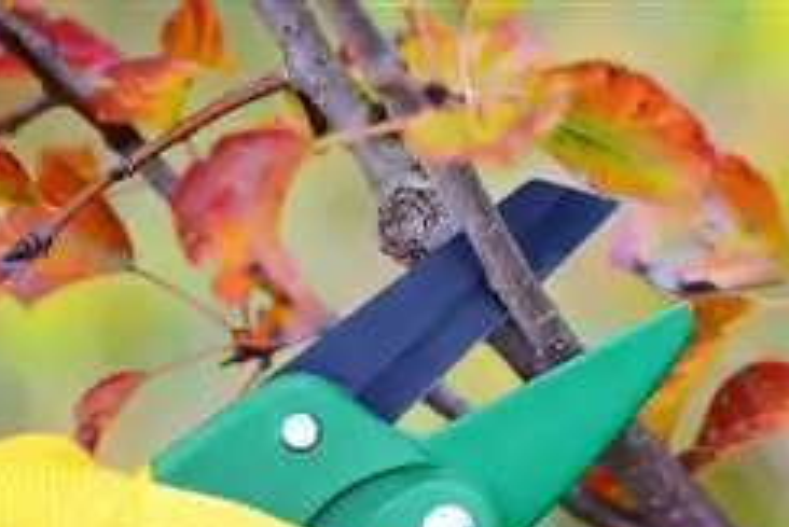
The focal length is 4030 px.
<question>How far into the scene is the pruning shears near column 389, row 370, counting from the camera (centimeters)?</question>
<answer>about 84.4 centimeters</answer>
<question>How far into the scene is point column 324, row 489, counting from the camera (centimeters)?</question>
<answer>about 83.7 centimeters</answer>
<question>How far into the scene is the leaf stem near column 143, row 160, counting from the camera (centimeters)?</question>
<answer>about 82.6 centimeters</answer>
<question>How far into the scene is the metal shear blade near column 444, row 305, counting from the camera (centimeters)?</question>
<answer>about 84.1 centimeters</answer>
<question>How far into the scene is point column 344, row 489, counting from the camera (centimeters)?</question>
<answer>about 83.6 centimeters</answer>
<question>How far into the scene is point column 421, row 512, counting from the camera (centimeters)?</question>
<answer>about 82.8 centimeters</answer>
